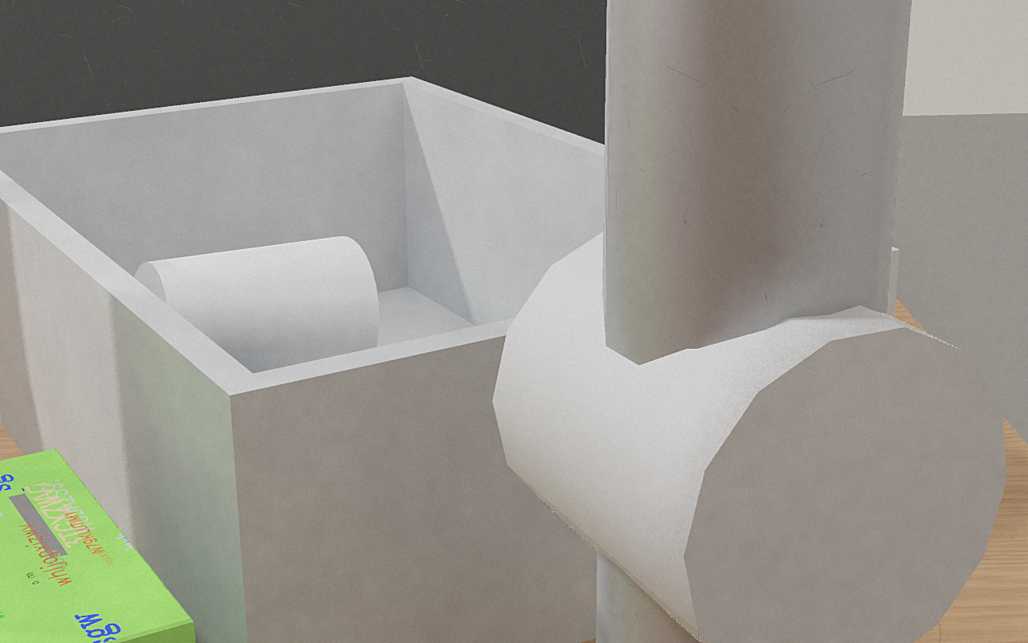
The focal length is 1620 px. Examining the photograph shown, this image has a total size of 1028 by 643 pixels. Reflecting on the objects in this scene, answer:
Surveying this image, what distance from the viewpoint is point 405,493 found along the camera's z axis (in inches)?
19.94

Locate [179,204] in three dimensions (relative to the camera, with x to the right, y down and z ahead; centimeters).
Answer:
(-17.2, -6.0, 83.3)

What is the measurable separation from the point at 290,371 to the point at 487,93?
68.1 cm

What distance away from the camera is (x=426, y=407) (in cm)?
50.1

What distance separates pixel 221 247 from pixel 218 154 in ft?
0.164

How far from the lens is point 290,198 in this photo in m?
0.865

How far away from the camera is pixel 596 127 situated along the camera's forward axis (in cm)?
115.1

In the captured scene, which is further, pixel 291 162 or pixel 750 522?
pixel 291 162

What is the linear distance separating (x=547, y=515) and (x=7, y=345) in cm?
28.9

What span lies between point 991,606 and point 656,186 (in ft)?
0.952

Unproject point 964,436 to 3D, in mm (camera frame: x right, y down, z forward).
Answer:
(107, 27, 384)

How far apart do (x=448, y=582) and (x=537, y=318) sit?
0.435 feet

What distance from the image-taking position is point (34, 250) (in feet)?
2.072

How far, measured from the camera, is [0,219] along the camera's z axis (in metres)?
0.672

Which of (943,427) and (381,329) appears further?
(381,329)

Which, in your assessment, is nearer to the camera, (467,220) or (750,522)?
(750,522)

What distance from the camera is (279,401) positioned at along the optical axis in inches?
18.63

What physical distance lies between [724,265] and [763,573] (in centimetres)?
7.1

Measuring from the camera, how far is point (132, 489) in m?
0.572

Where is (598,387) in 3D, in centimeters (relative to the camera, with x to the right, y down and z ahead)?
(2.1, 1.6, 39.4)

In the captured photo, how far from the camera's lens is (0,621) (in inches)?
17.00
